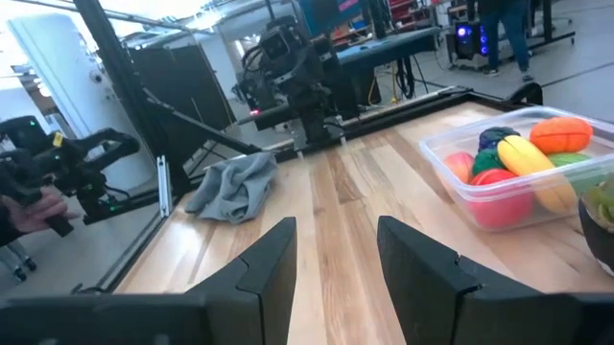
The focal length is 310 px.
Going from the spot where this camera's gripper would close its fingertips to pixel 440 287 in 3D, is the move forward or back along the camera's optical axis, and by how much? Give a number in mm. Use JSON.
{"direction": "back", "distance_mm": 46}

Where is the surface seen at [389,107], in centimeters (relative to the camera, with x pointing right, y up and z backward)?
(22.0, 17.6, -82.7)

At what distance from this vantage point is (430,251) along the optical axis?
7.6 centimetres

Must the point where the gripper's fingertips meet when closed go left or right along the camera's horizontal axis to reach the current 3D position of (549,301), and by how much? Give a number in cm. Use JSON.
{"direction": "right", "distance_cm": 2.0}

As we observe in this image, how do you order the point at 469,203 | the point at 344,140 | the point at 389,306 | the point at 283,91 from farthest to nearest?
the point at 344,140 → the point at 283,91 → the point at 469,203 → the point at 389,306

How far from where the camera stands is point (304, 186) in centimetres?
59.1

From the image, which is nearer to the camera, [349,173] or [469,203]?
[469,203]

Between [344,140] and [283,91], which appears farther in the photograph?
[344,140]

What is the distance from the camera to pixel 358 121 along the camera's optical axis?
804 millimetres

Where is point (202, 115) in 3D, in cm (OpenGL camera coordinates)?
(-164.9, 92.4, -490.3)

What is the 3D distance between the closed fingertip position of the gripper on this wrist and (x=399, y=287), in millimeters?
31

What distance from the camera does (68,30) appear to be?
362.8 cm

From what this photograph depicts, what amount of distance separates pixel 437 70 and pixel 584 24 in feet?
7.181

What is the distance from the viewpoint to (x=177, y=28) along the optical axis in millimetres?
4683

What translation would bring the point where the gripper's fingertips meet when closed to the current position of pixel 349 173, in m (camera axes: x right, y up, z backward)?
(0.068, 0.019, -0.470)

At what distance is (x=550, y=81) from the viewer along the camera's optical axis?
3156 millimetres

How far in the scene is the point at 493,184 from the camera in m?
0.286

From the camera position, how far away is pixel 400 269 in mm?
84

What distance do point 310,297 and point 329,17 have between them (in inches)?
41.83

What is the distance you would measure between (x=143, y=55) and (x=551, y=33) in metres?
5.457

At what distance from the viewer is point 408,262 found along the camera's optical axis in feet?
0.258

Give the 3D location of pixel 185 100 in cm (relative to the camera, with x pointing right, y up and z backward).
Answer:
(-181.0, 109.9, -461.2)

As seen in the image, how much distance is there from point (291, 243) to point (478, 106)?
2.358 feet

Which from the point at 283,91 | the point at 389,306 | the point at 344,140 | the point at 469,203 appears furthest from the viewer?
the point at 344,140

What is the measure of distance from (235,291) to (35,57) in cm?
466.9

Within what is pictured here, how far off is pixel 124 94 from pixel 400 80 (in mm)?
1267
